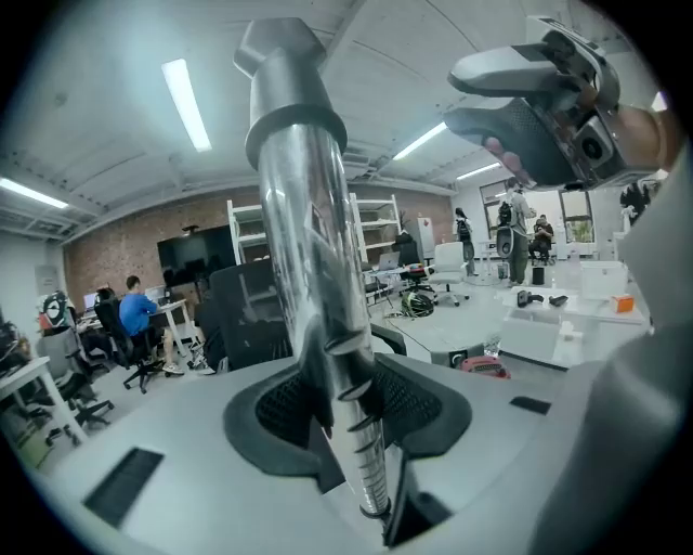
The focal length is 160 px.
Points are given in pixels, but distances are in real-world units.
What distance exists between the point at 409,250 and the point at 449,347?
2.313 metres

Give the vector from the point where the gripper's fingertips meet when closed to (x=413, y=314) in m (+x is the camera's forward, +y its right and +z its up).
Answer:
(2.012, 0.918, -0.481)

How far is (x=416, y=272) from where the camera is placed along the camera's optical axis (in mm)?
2843

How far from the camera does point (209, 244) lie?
211.5 centimetres

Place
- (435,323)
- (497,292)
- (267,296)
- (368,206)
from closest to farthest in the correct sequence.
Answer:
(267,296) < (435,323) < (497,292) < (368,206)

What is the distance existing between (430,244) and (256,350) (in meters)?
4.673

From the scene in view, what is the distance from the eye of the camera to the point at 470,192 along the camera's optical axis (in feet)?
17.139

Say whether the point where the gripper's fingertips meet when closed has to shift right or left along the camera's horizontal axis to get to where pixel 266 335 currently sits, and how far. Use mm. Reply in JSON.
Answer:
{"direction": "left", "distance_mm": 334}

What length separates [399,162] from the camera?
3.602 metres

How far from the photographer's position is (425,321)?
6.439ft

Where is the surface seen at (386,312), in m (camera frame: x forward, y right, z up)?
(2.501, 0.639, -0.578)

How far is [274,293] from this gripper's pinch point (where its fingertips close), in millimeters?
685

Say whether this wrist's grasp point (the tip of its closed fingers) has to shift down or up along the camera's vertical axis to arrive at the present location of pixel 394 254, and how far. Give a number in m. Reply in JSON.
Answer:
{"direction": "up", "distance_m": 0.318}

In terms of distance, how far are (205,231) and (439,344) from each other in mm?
3440

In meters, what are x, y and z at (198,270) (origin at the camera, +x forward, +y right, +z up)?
(2.074, -2.281, 0.083)

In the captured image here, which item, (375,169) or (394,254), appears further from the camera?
(375,169)

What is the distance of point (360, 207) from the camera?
11.452 feet

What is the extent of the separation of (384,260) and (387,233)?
244.6 centimetres

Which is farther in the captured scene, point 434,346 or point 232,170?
point 232,170

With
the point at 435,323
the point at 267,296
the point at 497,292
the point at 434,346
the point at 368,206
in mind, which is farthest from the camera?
the point at 368,206

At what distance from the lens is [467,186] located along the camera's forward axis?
17.226 feet

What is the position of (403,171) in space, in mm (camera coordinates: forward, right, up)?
(4208, 1700, 3043)

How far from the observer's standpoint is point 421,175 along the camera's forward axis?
451.0 centimetres

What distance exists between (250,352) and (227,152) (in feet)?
10.439

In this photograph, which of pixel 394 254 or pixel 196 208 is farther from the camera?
pixel 196 208

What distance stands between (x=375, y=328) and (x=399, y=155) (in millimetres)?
3304

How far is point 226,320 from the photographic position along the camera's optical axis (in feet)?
1.829
